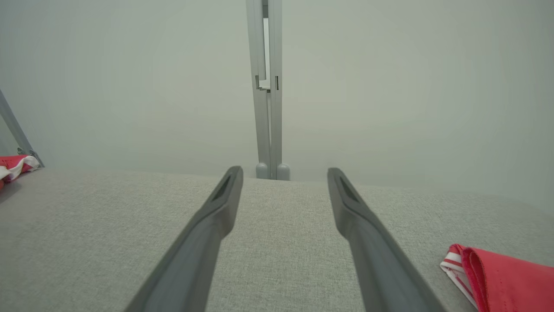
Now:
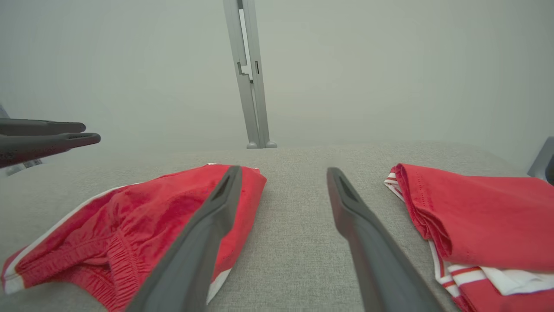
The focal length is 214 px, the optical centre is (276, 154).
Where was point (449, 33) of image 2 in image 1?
[501, 65]
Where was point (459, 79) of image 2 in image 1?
[506, 118]
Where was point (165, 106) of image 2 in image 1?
[171, 115]
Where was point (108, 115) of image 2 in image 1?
[111, 118]
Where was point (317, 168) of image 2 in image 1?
hidden
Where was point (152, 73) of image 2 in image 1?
[161, 79]
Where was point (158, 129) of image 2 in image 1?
[162, 138]
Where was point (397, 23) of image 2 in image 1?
[442, 48]
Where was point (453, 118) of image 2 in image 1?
[493, 161]
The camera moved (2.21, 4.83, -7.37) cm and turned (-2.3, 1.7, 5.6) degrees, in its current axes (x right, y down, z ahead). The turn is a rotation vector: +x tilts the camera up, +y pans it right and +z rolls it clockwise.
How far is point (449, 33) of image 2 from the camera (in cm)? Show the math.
Same point in image 1: (501, 65)
Lens distortion: too large to triangulate
Depth by eye: about 54.0 cm
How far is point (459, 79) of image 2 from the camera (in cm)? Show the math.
Same point in image 1: (506, 118)
Lens distortion: too large to triangulate
Depth by eye: about 59.2 cm
